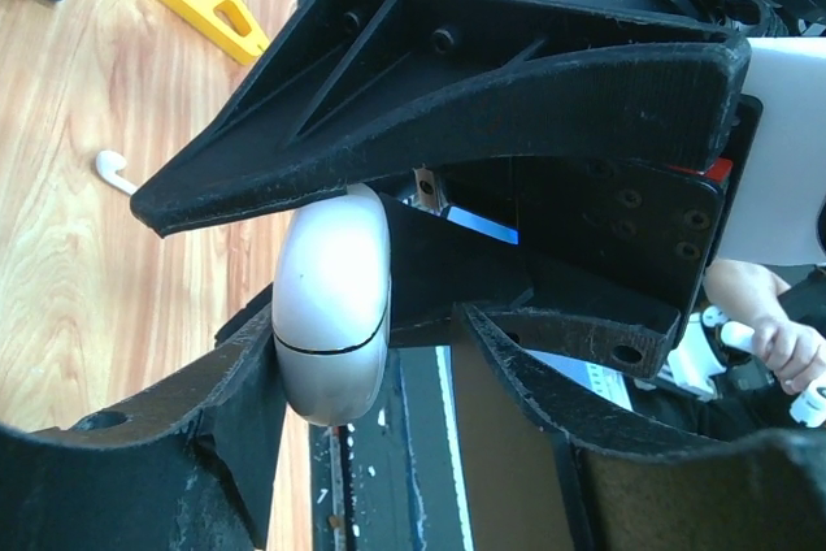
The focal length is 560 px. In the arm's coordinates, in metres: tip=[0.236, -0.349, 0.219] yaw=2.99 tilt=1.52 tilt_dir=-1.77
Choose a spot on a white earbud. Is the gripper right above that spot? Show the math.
White earbud: at (109, 160)
Spot straight below the gripper: (372, 310)
Error right in the image ≈ -0.038 m
Error up in the image ≈ 0.169 m
Image right, in the arm's axes = (cos(yaw), sin(yaw)) = (cos(2.99), sin(2.99)) = (-0.989, 0.151)
Image up, in the arm's axes = (-sin(yaw), cos(yaw)) = (-0.151, -0.989)
Move = error right * image right + error up * image up = -0.038 * (-0.989, 0.151) + 0.169 * (-0.151, -0.989) = (0.012, -0.173) m
Goal = tip + move = (0.236, -0.349) + (0.012, -0.173) = (0.248, -0.522) m
Distance to move = sqrt(0.012^2 + (-0.173)^2) = 0.173 m
Lined up (within 0.02 m)? 0.173 >= 0.02, so no
